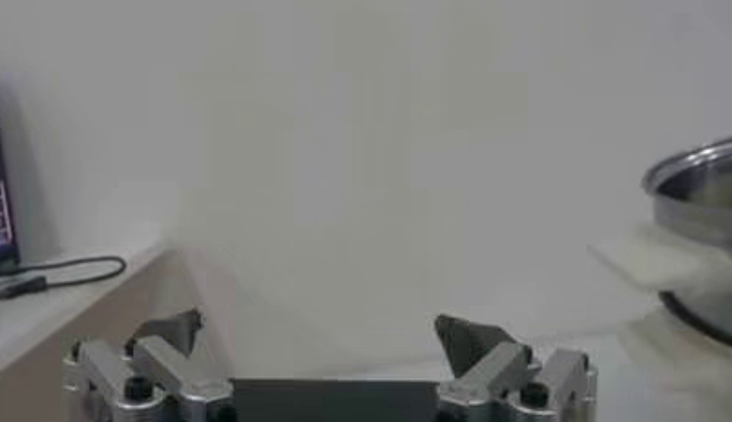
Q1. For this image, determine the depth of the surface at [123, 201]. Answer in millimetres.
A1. Approx. 712 mm.

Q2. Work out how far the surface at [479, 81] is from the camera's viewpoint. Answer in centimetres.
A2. Approx. 65.4 cm.

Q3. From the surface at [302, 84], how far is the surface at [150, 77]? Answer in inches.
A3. Approx. 7.3 in.

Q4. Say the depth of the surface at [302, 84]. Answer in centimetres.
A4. Approx. 67.0 cm.

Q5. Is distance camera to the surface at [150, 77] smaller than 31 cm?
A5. No.

